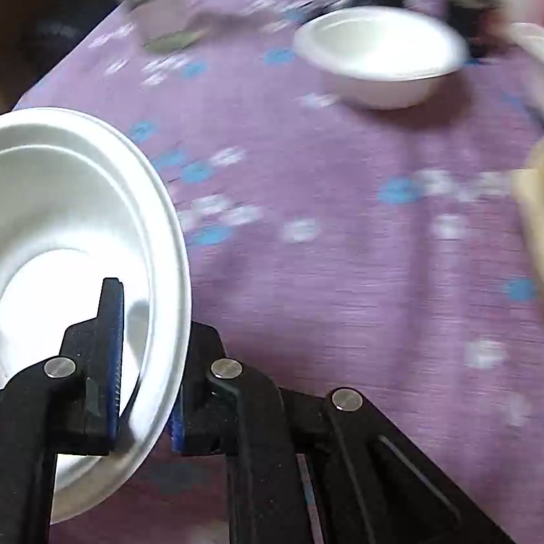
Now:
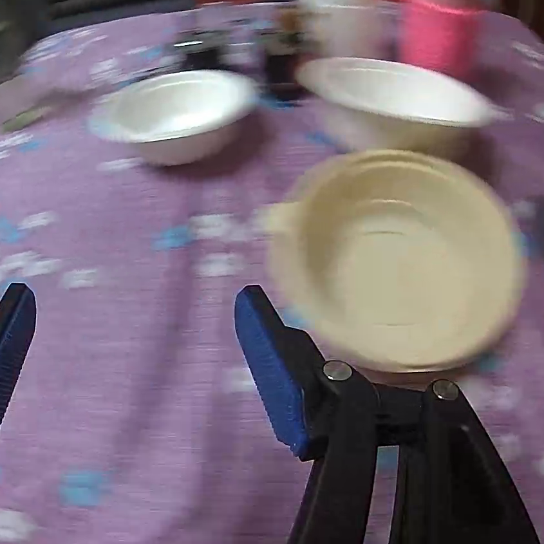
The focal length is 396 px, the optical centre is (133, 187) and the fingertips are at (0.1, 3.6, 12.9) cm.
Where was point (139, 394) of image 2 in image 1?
[385, 371]
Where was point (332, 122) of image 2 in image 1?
[537, 90]
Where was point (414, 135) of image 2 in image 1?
out of view
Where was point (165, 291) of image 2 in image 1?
[400, 251]
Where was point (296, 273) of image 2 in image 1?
out of view
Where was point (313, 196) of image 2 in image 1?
[541, 166]
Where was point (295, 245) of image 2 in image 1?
[540, 216]
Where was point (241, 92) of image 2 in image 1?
[452, 40]
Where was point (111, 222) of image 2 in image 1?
[317, 166]
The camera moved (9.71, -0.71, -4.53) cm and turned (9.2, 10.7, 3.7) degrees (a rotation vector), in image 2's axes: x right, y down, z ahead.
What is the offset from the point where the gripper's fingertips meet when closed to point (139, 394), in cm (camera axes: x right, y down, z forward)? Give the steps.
Same point in image 1: (385, 371)
Lens distortion: too large to triangulate
Depth ~ 20.1 cm
Right of the camera ~ 0.3 cm
Down from the camera ~ 11.7 cm
Offset = (right, down, depth) - fingertips = (0.3, 11.7, 20.1) - (0.1, 3.6, 12.9) = (0.2, 8.1, 7.2) cm
Between the fingers? no
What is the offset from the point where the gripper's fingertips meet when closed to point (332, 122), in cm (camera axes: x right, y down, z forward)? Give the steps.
Same point in image 1: (537, 90)
Lens distortion: too large to triangulate
Depth ~ 26.7 cm
Right of the camera ~ 14.9 cm
Down from the camera ~ -4.8 cm
Offset = (right, down, depth) - fingertips = (14.9, -4.8, 26.7) - (0.1, 3.6, 12.9) = (14.8, -8.4, 13.8) cm
Between the fingers? no
